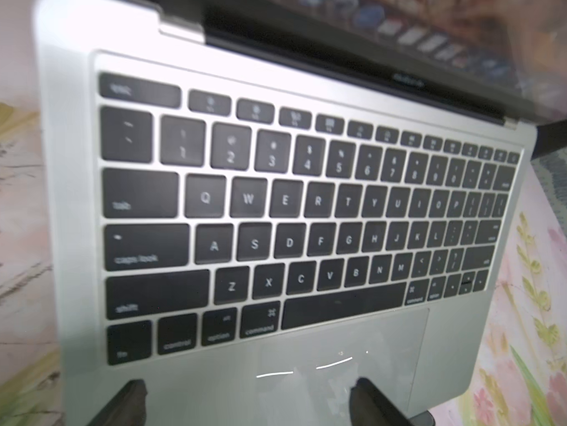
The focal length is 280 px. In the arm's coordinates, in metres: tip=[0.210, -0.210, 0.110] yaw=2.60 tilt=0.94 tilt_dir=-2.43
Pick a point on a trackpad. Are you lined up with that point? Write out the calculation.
Trackpad: at (313, 362)
Where the gripper would land if lowered vertically: (212, 386)
Gap right in the picture: about 0.060 m
Gap up in the picture: about 0.009 m
Picture right, in the arm's axes = (cos(yaw), sin(yaw)) = (cos(2.60), sin(2.60)) = (-0.857, 0.516)
Picture up, in the arm's axes = (-sin(yaw), cos(yaw)) = (-0.516, -0.857)
Move = gap right * picture right + gap up * picture up = 0.060 * (-0.857, 0.516) + 0.009 * (-0.516, -0.857) = (-0.056, 0.023) m
New position = tip + move = (0.210, -0.210) + (-0.056, 0.023) = (0.154, -0.187) m
Length of the move = sqrt((-0.056)^2 + 0.023^2) = 0.061 m
Lined up (within 0.02 m)? 0.061 >= 0.02, so no
